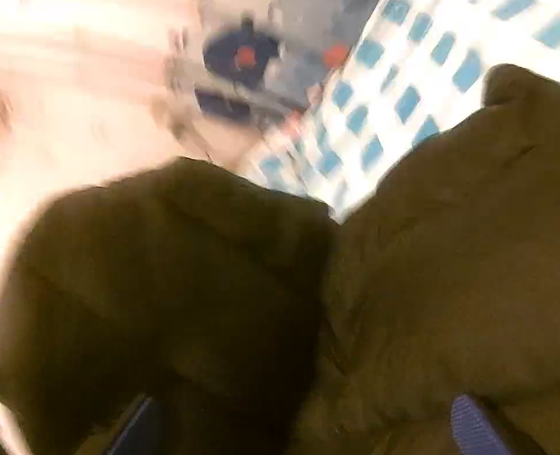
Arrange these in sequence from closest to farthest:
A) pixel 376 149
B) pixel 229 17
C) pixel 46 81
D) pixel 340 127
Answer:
1. pixel 376 149
2. pixel 340 127
3. pixel 229 17
4. pixel 46 81

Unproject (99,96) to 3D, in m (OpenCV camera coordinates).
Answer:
(-0.705, -0.547, 1.213)

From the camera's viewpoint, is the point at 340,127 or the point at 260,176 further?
the point at 260,176

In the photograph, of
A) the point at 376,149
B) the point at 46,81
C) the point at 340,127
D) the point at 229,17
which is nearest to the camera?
the point at 376,149

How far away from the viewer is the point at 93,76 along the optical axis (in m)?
1.08

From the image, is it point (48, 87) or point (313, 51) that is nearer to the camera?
point (313, 51)

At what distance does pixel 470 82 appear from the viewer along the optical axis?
0.34 m

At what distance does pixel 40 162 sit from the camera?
50.85 inches

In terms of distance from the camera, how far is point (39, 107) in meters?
1.24

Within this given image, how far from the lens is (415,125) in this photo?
18.66 inches

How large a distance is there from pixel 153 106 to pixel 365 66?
88.0 cm

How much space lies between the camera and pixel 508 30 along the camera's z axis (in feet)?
0.95

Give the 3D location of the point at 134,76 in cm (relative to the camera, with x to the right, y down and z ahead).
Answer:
(-50.0, -54.2, 108.9)

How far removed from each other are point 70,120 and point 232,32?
0.81 meters

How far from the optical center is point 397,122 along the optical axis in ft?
1.77

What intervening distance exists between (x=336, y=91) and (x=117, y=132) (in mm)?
956

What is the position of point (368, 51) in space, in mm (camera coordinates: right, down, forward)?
(175, -378, 670)

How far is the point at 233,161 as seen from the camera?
137.8cm

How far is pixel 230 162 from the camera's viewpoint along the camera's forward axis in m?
1.38

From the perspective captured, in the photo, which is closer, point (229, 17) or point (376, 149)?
point (376, 149)

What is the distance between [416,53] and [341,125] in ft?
0.79

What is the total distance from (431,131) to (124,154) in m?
1.30

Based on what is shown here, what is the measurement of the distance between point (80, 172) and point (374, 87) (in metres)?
1.27
